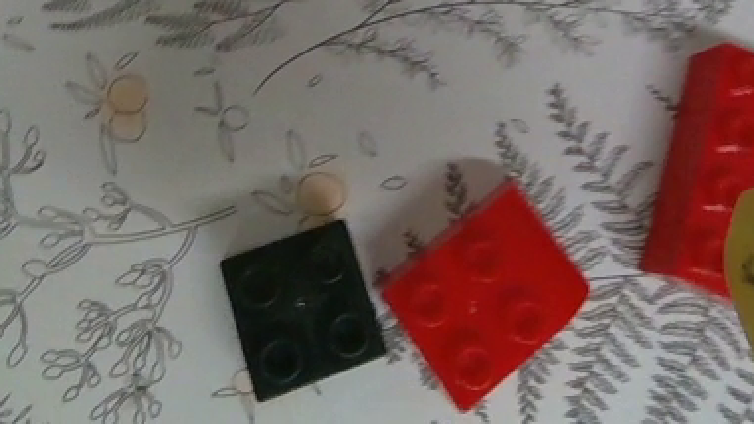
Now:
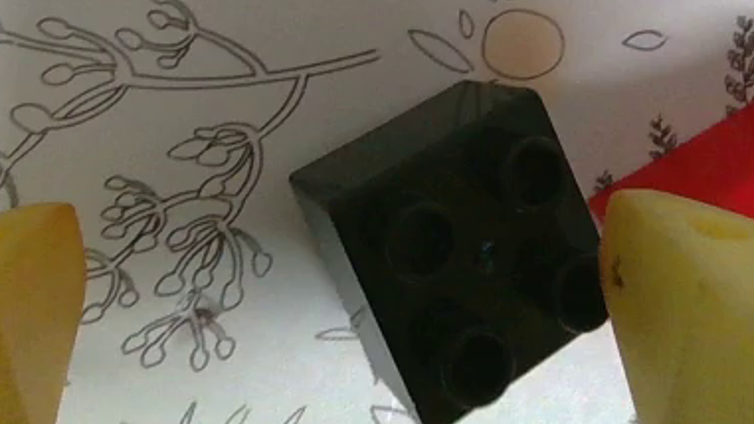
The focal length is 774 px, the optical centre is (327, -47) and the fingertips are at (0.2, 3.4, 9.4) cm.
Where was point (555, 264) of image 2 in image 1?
[337, 315]
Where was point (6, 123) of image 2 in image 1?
[20, 273]
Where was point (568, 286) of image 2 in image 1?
[339, 320]
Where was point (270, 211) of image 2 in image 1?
[179, 313]
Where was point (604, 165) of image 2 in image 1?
[379, 263]
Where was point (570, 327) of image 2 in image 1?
[343, 353]
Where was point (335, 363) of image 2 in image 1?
[224, 412]
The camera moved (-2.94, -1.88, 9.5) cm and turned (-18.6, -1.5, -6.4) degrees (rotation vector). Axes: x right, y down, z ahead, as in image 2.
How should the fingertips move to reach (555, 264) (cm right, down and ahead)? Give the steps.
Same point in image 1: (337, 315)
Lens distortion: small
With the camera's turn undone = (337, 315) rotated by (18.6, 1.5, 6.4) degrees = (332, 41)
Parallax in x = 332 - 555 = -223 px
Pixels from centre = 332 - 327 = 5 px
Depth = (focal length · move right - pixels from centre · move ahead) / parallax = (774 · (-2.94) - 5 · 9.5) / (-223) = (-2275.56 - 47.5) / (-223) = -2323.06 / (-223) = 10.4 cm
Right of the camera = (x - centre x) · depth / focal length = (555 - 327) · 10.4 / 774 = 3.1 cm
Down from the camera = (y - centre y) · depth / focal length = (264 - (-47)) · 10.4 / 774 = 4.2 cm
Offset = (right, down, depth) - fingertips = (3.1, 4.2, 10.4) - (0.2, 3.4, 9.4) = (2.9, 0.8, 1.0) cm
Would closing now pinch that exact spot? maybe
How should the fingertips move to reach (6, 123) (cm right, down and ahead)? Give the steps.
Same point in image 1: (20, 273)
Lens distortion: small
With the camera's turn undone = (20, 273) rotated by (18.6, 1.5, 6.4) degrees = (45, -27)
Parallax in y = -27 - 123 = -150 px
Pixels from centre = -27 - (-47) = 20 px
Depth = (focal length · move down - pixels from centre · move ahead) / parallax = (774 · (-1.88) - 20 · 9.5) / (-150) = (-1455.12 - 190) / (-150) = -1645.12 / (-150) = 11.0 cm
Right of the camera = (x - centre x) · depth / focal length = (6 - 327) · 11.0 / 774 = -4.6 cm
Down from the camera = (y - centre y) · depth / focal length = (123 - (-47)) · 11.0 / 774 = 2.4 cm
Offset = (right, down, depth) - fingertips = (-4.6, 2.4, 11.0) - (0.2, 3.4, 9.4) = (-4.8, -1.0, 1.6) cm
Would closing now pinch that exact spot? no
